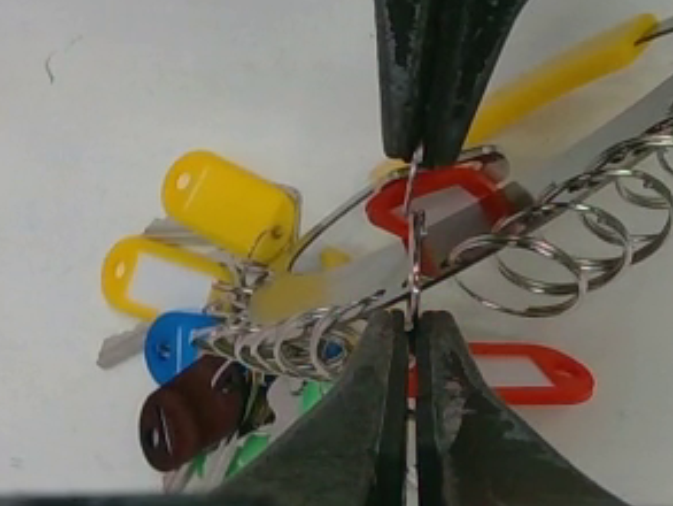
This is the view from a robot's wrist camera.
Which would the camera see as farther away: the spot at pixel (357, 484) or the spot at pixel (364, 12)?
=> The spot at pixel (364, 12).
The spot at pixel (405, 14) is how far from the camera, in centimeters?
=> About 11.1 cm.
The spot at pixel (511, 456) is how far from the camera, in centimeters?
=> About 8.6 cm.
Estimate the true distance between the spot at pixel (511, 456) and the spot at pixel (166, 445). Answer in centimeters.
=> About 15.0 cm.
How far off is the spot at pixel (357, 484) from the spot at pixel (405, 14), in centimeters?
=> About 5.9 cm.
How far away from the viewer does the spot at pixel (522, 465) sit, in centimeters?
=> About 8.4 cm.
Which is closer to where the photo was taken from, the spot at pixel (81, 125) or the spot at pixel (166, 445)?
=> The spot at pixel (166, 445).
